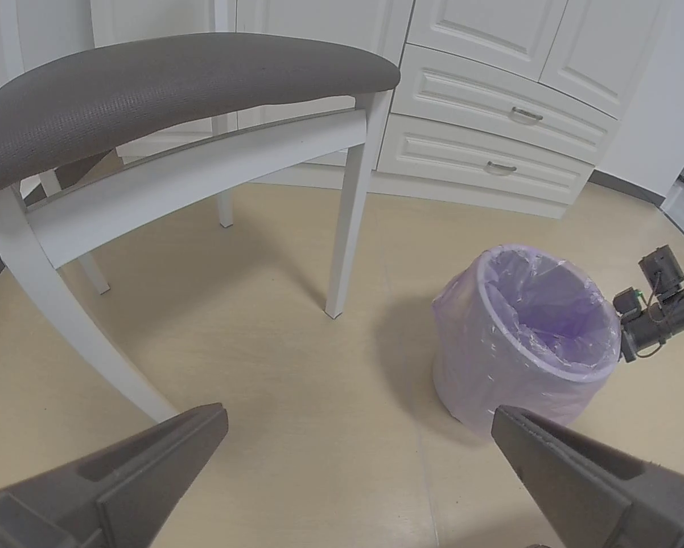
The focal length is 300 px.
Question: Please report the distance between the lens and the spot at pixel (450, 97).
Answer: 669 mm

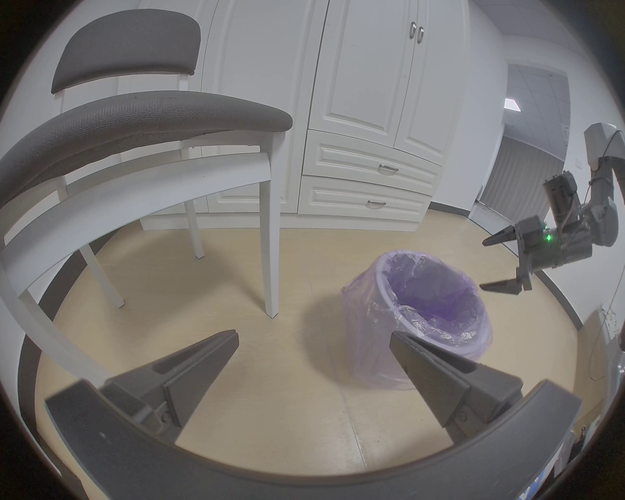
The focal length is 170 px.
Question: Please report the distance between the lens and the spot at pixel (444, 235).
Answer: 1077 mm

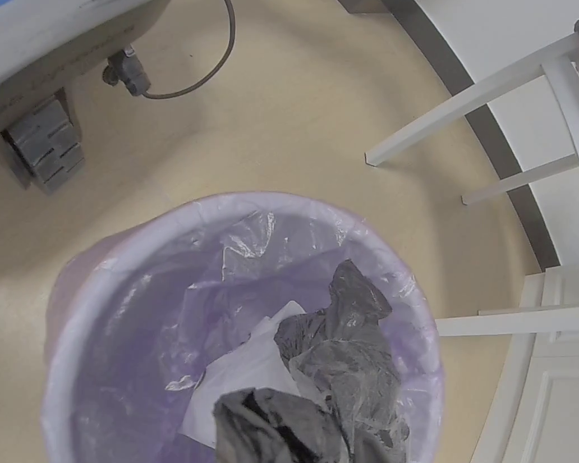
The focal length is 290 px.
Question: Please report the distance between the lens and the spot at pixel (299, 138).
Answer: 510 mm

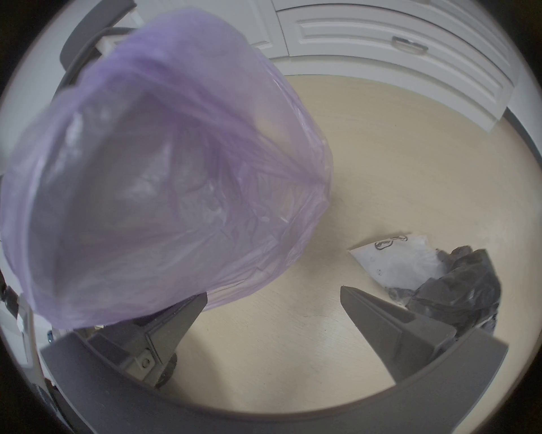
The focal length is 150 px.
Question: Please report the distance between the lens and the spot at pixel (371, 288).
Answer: 173 mm

